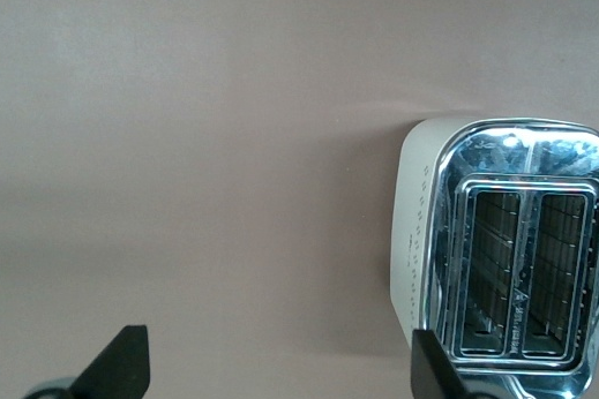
how far till the fingertips are even with the toaster
I need it in cm. No need to be exact.
Answer: The gripper's remaining advance to be level with the toaster is 20 cm.
Could you work out how far sideways the hand must move to line up with the toaster? I need it in cm. No need to be exact.
Answer: The horizontal offset in the image from the tool tip to the toaster is 17 cm to the right.
